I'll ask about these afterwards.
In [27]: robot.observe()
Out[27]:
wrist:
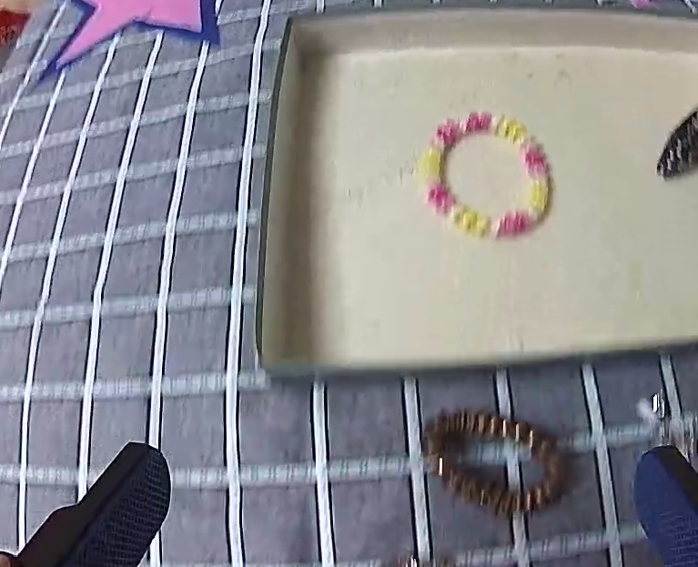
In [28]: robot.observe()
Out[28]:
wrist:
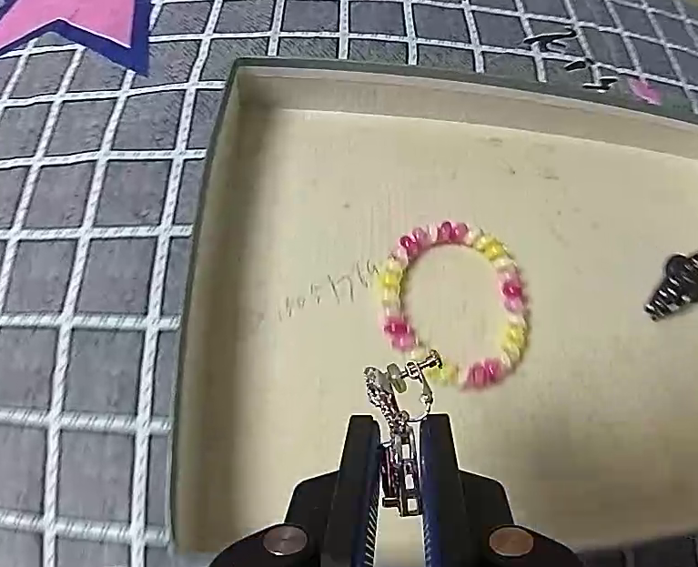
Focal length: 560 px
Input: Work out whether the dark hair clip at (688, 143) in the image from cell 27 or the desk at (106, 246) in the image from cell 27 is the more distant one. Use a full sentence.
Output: Of the dark hair clip at (688, 143) in the image from cell 27 and the desk at (106, 246) in the image from cell 27, the one farther from the camera is the desk.
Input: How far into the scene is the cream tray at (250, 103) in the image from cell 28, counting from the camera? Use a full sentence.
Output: Along the camera's viewing axis, the cream tray at (250, 103) in the image from cell 28 is 26.1 cm out.
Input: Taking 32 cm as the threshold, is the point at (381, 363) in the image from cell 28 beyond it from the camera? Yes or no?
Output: No
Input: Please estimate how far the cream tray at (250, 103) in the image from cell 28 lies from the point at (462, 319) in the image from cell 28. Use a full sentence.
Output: The direct distance between the cream tray at (250, 103) in the image from cell 28 and the point at (462, 319) in the image from cell 28 works out to 14.4 cm.
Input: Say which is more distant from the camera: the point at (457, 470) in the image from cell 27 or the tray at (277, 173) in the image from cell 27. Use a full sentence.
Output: As for the point at (457, 470) in the image from cell 27 and the tray at (277, 173) in the image from cell 27, the farther away is the tray at (277, 173) in the image from cell 27.
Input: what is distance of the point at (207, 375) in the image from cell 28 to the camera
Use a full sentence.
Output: From the look of it, the point at (207, 375) in the image from cell 28 is 20.7 cm from the camera.
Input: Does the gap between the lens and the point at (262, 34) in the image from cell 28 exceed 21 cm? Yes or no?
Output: Yes
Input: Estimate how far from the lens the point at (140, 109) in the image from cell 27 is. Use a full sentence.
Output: The estimated depth of the point at (140, 109) in the image from cell 27 from the camera is 33.2 cm.
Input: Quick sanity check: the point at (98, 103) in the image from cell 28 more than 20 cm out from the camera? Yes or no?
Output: Yes
